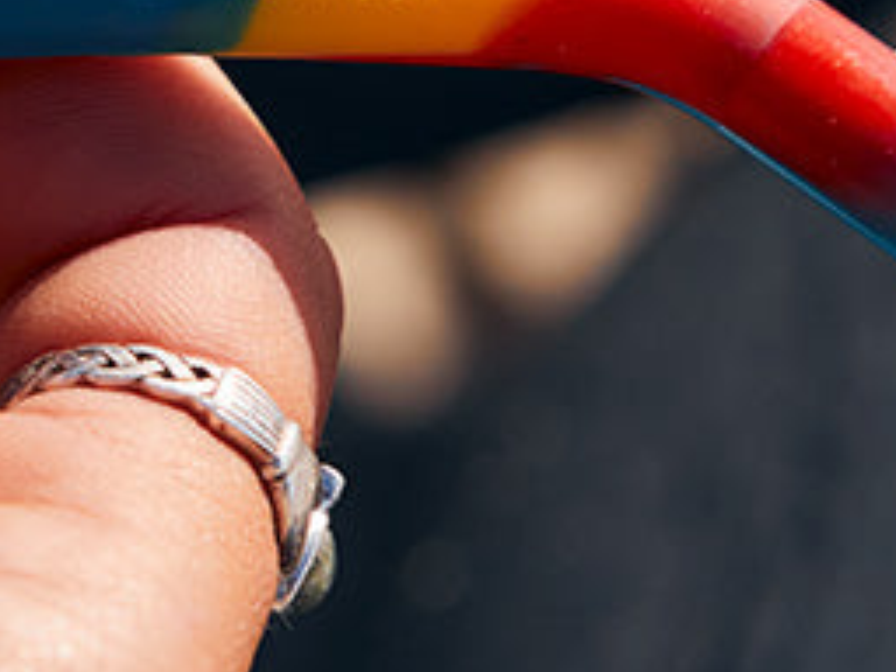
Could you tell me how long the silver ring is in the real world? (in meters) Leave out the unit. -> 0.021
What's the depth to the silver ring? (in meters) Leave out the unit. -> 0.212
